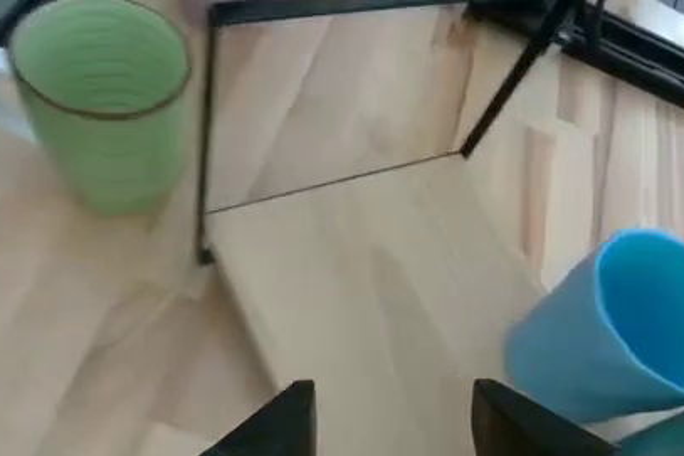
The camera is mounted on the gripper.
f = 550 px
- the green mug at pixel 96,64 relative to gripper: Left 15.4 cm / up 7.6 cm / forward 23.9 cm
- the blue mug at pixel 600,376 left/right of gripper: Right
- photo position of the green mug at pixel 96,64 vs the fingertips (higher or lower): Higher
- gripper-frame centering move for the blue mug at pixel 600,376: Right 11.3 cm / down 7.0 cm
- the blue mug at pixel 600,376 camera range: 26.6 cm
